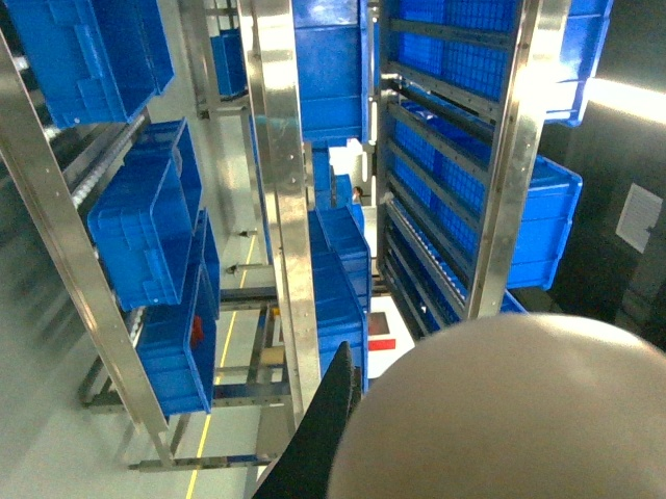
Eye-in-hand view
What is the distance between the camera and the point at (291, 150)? 0.959 metres
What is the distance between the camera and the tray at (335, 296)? 1.411 metres
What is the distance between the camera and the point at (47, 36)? 0.901 metres
